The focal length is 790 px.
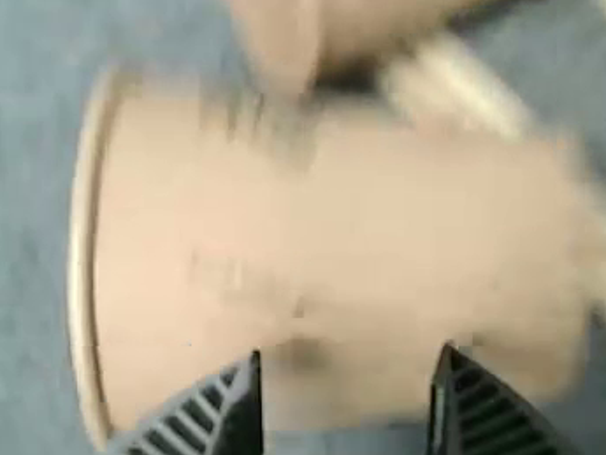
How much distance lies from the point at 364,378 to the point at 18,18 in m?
0.150

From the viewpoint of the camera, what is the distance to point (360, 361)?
5.23 inches

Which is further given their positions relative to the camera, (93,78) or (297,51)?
(93,78)

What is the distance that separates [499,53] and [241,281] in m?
0.107

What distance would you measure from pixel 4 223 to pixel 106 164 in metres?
0.089

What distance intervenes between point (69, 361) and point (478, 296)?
4.13 inches

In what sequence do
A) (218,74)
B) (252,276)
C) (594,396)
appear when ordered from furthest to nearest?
(218,74), (594,396), (252,276)

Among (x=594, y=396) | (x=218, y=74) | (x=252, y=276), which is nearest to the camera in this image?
(x=252, y=276)

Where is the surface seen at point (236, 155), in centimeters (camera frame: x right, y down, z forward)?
(-1.1, -1.2, 13.0)

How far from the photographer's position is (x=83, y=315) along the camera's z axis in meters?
0.127

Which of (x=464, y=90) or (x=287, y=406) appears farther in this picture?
(x=464, y=90)

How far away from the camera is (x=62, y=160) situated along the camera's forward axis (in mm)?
207

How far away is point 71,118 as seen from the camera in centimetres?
21.1

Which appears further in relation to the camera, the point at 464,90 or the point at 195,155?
the point at 464,90

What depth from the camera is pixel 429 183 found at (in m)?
0.133

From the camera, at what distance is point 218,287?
12.6 cm

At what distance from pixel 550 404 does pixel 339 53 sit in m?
0.088

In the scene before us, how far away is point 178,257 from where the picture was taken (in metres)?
0.126

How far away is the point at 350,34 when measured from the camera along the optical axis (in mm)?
157

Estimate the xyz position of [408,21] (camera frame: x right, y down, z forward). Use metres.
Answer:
(0.022, -0.042, 0.162)

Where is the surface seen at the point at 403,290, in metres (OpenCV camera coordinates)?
(0.016, 0.010, 0.129)

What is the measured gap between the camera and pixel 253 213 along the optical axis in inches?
5.00
